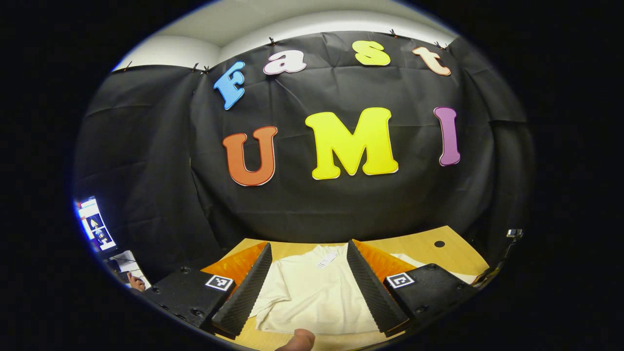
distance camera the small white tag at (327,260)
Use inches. 20.3 in
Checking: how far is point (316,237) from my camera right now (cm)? 65.1 cm
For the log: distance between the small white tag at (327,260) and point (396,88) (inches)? 33.1 in
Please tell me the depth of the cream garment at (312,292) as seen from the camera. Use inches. 13.6 in
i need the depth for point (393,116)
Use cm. 50.5 cm
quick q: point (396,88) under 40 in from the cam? yes
